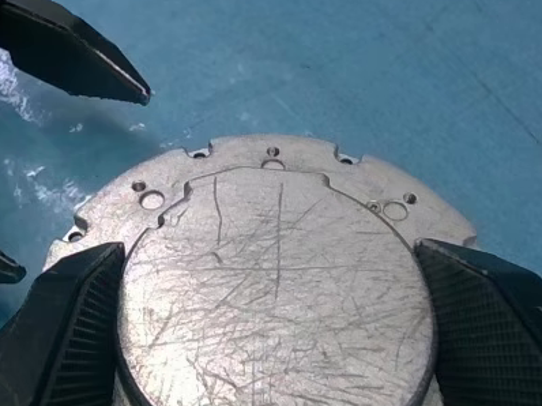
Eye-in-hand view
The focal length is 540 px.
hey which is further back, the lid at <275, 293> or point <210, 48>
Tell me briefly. Point <210, 48> sits farther back.
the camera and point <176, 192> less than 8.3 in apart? yes
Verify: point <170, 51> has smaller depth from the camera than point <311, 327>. no
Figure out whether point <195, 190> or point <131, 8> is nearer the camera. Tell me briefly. Point <195, 190> sits closer.
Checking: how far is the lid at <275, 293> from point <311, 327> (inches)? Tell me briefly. About 0.3 in apart.
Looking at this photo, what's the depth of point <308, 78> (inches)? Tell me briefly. It's roughly 8.0 in from the lens.
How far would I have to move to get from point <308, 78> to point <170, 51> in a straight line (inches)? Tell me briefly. Just about 2.2 in.
